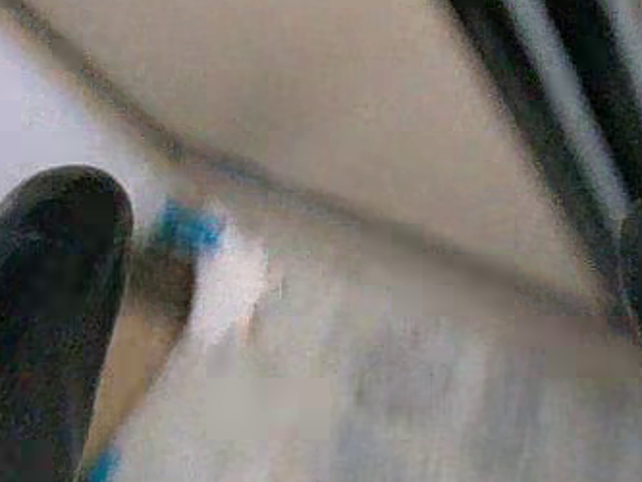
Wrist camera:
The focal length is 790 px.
Between the surface at (243, 315) and the surface at (284, 479), the more distant from the lens is the surface at (243, 315).
Straight-line distance, the surface at (105, 322) to the surface at (573, 101): 39.7 cm.
Of the surface at (105, 322) and the surface at (170, 288), the one in front from the camera's view is the surface at (105, 322).
